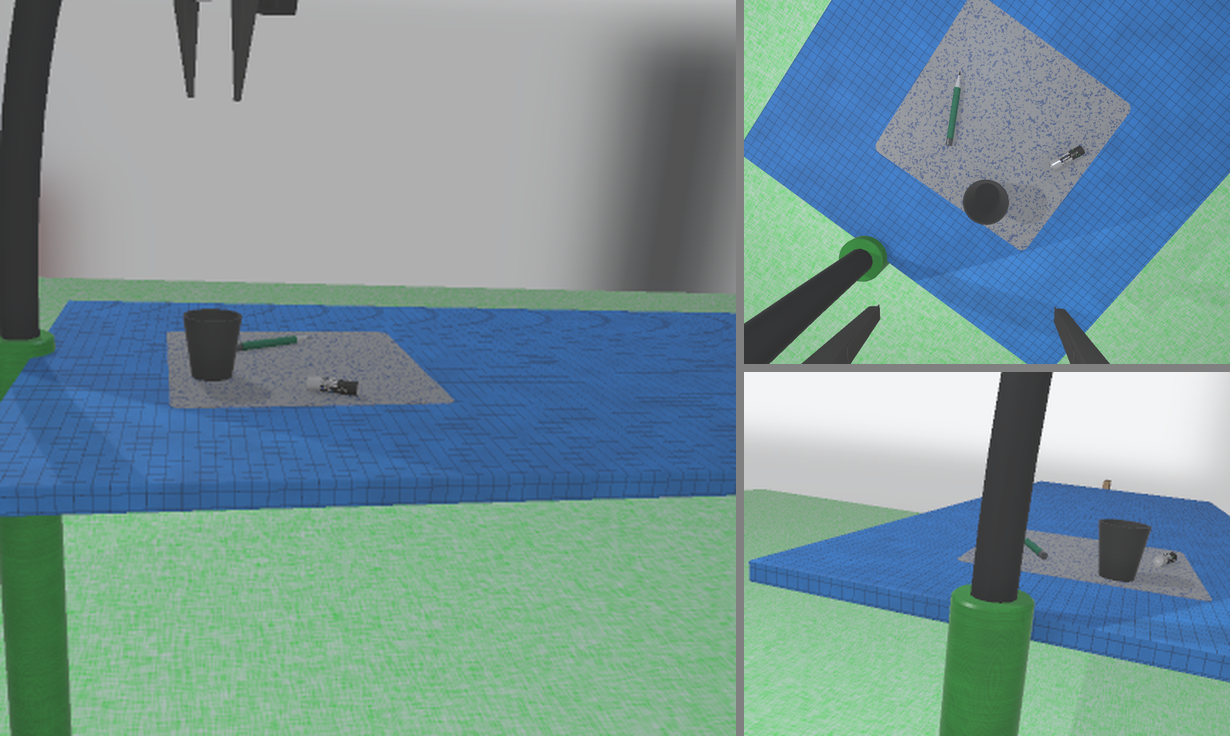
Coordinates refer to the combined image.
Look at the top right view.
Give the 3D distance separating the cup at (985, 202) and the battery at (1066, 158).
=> 6.9 inches
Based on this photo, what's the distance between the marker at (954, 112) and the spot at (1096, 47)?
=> 11.3 inches
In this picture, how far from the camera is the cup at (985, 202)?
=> 17.7 inches
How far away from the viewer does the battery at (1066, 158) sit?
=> 16.7 inches
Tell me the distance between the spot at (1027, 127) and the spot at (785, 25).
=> 56.9 inches
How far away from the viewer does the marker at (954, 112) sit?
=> 16.8 inches
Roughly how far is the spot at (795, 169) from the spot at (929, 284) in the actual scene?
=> 14.0 inches
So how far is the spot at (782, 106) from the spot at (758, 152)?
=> 4.2 inches
